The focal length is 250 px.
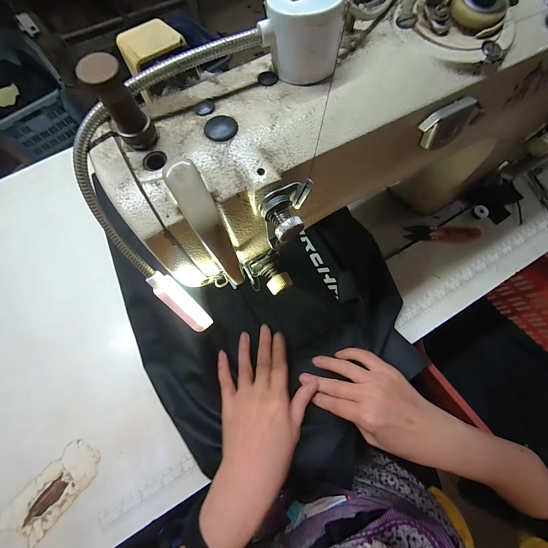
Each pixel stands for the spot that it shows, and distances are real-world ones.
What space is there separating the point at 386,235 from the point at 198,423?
0.35 meters

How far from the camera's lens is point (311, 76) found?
0.13 meters

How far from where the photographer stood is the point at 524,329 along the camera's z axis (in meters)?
0.71

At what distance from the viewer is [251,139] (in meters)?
0.12

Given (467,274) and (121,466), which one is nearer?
(121,466)

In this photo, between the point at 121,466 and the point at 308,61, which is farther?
the point at 121,466

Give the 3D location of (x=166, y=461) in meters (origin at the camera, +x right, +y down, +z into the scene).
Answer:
(-0.125, 0.219, 0.289)

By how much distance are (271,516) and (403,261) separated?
0.46 meters

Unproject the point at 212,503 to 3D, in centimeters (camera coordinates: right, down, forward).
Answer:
(-5.4, 20.0, 21.6)

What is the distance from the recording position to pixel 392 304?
1.061 ft

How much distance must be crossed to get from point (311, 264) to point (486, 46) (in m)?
0.25

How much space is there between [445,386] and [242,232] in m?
0.59

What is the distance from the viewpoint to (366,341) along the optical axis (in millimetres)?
304

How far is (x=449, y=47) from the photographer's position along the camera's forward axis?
0.455 ft

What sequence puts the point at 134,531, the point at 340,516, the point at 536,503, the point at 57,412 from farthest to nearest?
the point at 340,516, the point at 57,412, the point at 134,531, the point at 536,503

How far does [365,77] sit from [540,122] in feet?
0.86

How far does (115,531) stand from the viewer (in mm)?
271

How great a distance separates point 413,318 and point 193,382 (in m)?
0.29

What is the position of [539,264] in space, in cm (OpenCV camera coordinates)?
(65.0, -2.2, 60.8)

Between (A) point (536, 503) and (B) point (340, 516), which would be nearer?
(A) point (536, 503)

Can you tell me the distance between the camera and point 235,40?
11.6cm

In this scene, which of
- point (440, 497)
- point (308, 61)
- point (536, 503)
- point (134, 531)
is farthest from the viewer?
point (440, 497)

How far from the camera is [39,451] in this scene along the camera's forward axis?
0.958ft
